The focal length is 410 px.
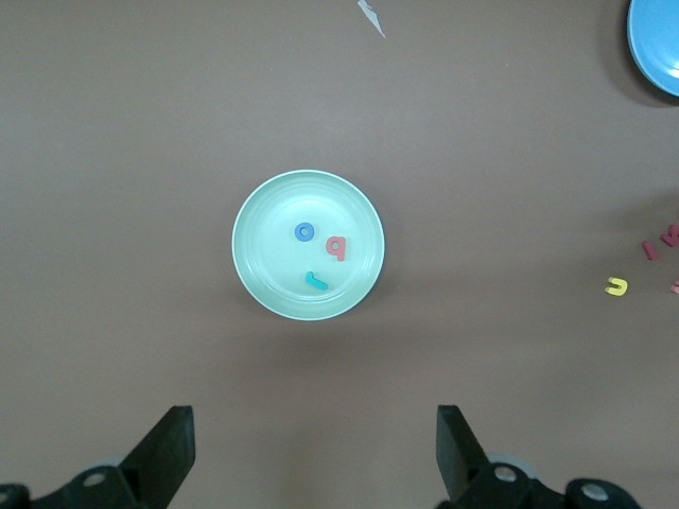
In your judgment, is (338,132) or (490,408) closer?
(338,132)

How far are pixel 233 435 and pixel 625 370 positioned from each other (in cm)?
57.8

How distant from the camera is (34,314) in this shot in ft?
1.870

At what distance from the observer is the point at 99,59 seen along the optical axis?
51.6 centimetres

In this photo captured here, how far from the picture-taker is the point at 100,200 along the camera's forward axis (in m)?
0.545

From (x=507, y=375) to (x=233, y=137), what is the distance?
503 millimetres

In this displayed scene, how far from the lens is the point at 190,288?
0.566 meters

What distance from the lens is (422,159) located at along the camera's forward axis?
1.770 ft

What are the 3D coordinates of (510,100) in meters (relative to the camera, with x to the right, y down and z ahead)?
(0.217, -0.205, 0.527)

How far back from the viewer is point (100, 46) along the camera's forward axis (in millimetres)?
514

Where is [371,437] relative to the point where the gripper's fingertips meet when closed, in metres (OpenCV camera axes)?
(0.053, 0.201, 0.440)

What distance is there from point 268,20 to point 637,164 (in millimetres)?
514

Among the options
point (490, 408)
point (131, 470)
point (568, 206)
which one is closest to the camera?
point (131, 470)

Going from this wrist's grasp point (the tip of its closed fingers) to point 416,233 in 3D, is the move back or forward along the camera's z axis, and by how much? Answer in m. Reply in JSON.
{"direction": "forward", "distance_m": 0.391}

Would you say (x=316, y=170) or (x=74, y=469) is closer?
(x=316, y=170)

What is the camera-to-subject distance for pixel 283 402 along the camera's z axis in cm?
59.4

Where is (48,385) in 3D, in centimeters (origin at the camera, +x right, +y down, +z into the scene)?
(-42.5, 18.2, 58.7)

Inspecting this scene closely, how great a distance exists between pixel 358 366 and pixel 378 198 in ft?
0.778

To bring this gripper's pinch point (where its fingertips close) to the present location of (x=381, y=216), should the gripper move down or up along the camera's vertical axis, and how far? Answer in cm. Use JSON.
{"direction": "up", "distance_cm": 11.9}

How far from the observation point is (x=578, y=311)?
0.574 m

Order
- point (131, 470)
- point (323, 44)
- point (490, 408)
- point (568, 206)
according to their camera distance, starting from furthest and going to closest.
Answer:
1. point (490, 408)
2. point (568, 206)
3. point (323, 44)
4. point (131, 470)

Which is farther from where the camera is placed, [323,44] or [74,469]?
[74,469]

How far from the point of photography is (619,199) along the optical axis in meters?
0.549

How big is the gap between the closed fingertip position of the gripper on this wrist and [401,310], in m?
0.419

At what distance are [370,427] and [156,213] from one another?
427 millimetres

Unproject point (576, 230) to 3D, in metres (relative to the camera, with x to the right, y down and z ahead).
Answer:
(0.318, -0.039, 0.556)

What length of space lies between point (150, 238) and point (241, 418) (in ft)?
0.943
